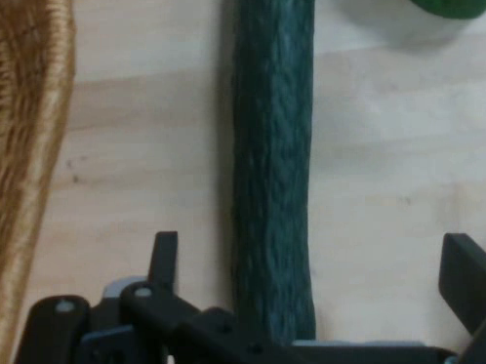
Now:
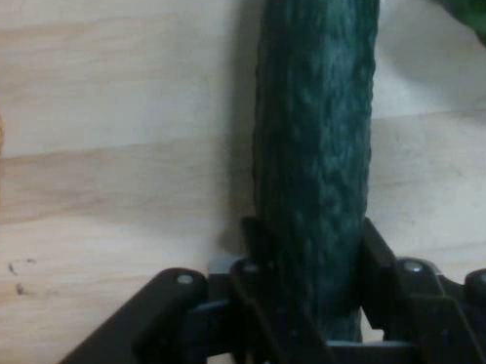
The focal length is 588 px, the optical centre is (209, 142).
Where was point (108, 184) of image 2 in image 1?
[140, 103]
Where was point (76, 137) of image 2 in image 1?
[116, 69]
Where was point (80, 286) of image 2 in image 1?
[120, 175]
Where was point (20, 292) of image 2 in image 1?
[75, 180]
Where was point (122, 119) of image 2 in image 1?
[149, 56]
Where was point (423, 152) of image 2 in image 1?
[369, 75]
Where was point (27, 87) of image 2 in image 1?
[81, 35]
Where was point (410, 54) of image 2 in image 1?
[357, 7]
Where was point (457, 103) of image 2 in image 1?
[392, 40]
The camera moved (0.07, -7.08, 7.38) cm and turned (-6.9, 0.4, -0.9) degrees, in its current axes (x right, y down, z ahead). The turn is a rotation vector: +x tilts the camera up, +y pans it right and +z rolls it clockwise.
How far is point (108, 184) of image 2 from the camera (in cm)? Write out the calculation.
In image 1: (140, 103)
Lens distortion: small
With the camera's turn undone = (140, 103) rotated by (6.9, -0.4, 0.9) degrees = (136, 30)
Shift in y = 30 - 184 = -154 px
Pixels from centre = 30 - 142 = -112 px
Depth = (focal length * move down - pixels from centre * move ahead) / shift = (588 * (-7.08) - (-112) * 7.38) / (-154) = (-4163.04 - (-826.56)) / (-154) = -3336.48 / (-154) = 21.7 cm
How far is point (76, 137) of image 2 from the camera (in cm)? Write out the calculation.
In image 1: (116, 69)
Lens distortion: small
With the camera's turn undone = (116, 69) rotated by (6.9, -0.4, 0.9) degrees = (111, -6)
Shift in y = -6 - 137 = -143 px
Pixels from centre = -6 - 142 = -148 px
Depth = (focal length * move down - pixels from centre * move ahead) / shift = (588 * (-7.08) - (-148) * 7.38) / (-143) = (-4163.04 - (-1092.24)) / (-143) = -3070.8 / (-143) = 21.5 cm
